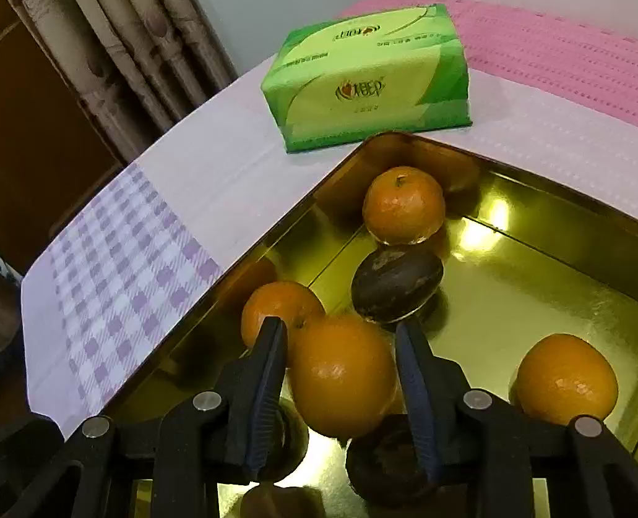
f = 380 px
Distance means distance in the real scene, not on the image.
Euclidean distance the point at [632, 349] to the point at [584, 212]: 66 millimetres.
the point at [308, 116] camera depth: 240 millimetres.
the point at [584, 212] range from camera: 121 millimetres.
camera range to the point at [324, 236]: 187 millimetres.
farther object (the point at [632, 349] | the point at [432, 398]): The point at [632, 349].
